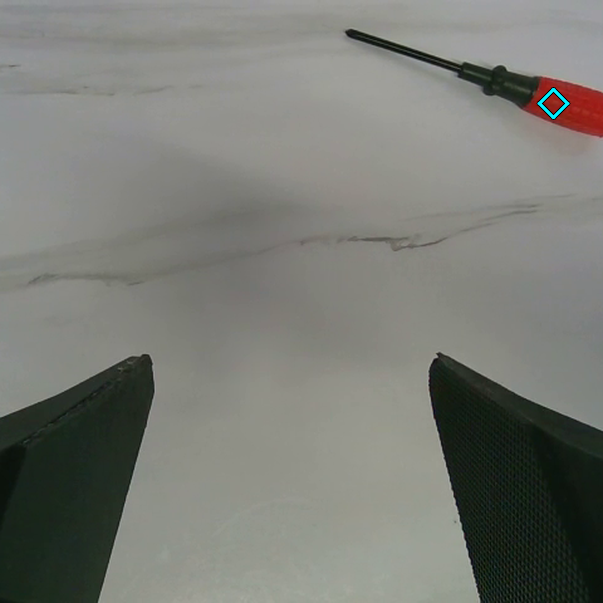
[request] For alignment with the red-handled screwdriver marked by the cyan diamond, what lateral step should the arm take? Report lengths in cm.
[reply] 15.4 centimetres to the right to line up with the red-handled screwdriver marked by the cyan diamond.
